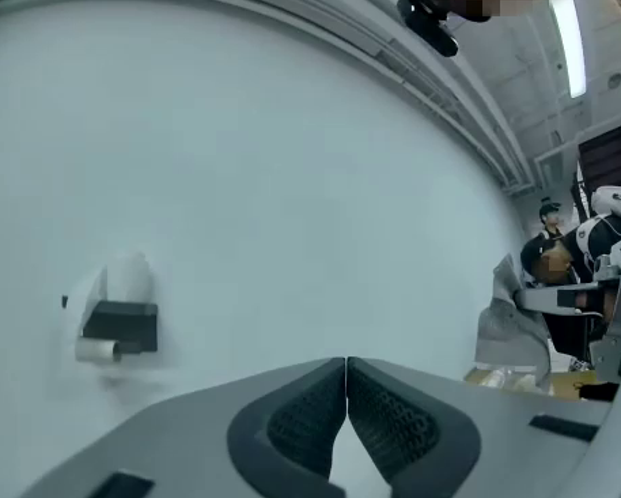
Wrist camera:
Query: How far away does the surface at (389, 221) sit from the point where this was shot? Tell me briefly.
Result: In camera coordinates, the surface at (389, 221) has a depth of 31.5 inches.
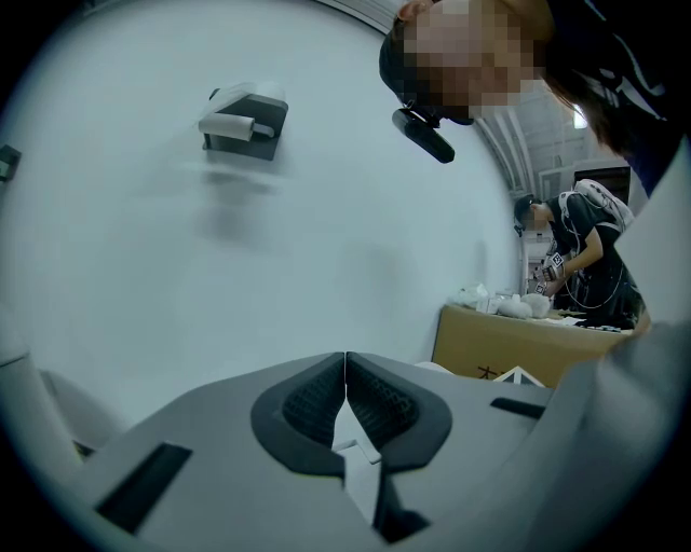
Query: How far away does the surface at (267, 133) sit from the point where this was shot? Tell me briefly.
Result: In camera coordinates, the surface at (267, 133) has a depth of 9.9 inches.
